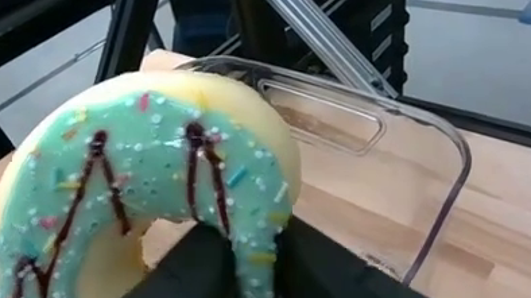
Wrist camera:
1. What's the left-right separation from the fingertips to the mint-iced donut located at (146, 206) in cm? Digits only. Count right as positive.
-2.3
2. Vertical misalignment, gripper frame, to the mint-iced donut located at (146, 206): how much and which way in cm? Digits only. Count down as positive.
-1.3
